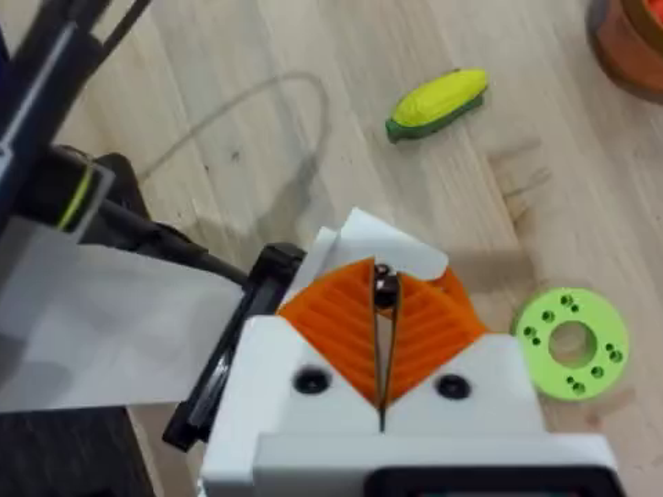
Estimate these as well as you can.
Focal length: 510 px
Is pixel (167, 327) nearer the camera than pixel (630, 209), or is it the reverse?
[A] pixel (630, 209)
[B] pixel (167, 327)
[B] pixel (167, 327)
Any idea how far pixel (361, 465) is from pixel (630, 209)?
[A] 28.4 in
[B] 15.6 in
[B] 15.6 in
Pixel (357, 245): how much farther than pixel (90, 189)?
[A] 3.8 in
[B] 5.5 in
[A] 3.8 in
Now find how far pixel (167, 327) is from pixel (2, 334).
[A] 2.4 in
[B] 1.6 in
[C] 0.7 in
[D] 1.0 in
[A] 2.4 in
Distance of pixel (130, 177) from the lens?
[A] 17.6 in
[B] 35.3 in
[A] 17.6 in
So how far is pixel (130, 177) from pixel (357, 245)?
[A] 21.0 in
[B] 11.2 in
[B] 11.2 in
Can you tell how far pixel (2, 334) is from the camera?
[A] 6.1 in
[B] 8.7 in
[A] 6.1 in
